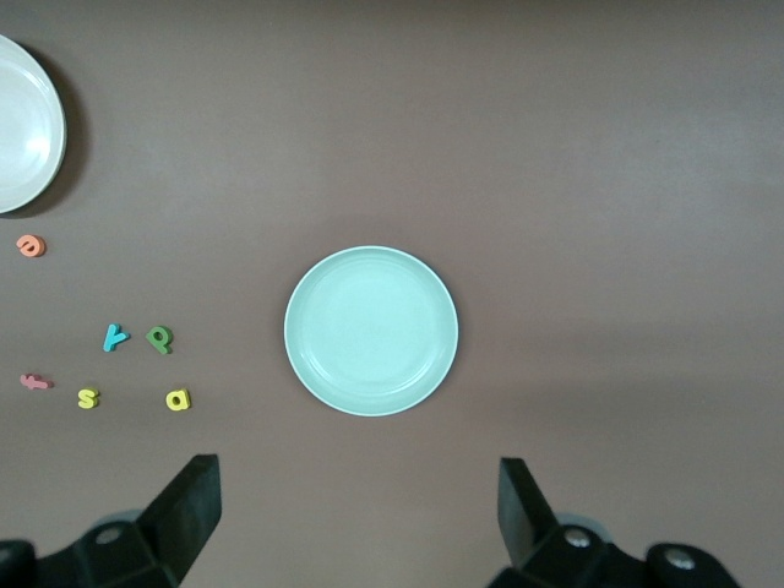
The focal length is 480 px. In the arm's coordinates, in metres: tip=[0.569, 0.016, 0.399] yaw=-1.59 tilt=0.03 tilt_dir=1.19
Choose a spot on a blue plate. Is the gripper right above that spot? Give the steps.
Blue plate: pixel (371, 317)
Going straight down, the gripper lands at: (391, 311)
Error right in the picture ≈ -0.024 m
Error up in the picture ≈ -0.007 m
Picture right, in the arm's axes = (cos(yaw), sin(yaw)) = (cos(-1.59), sin(-1.59)) = (-0.019, -1.000)
Picture up, in the arm's axes = (-sin(yaw), cos(yaw)) = (1.000, -0.019)
Move = error right × picture right + error up × picture up = -0.024 × (-0.019, -1.000) + (-0.007) × (1.000, -0.019) = (-0.007, 0.024) m
New position = tip + move = (0.569, 0.016) + (-0.007, 0.024) = (0.562, 0.040) m
Length of the move = √((-0.007)² + 0.024²) = 0.025 m
Lined up (within 0.02 m)? 0.025 ≥ 0.02, so no
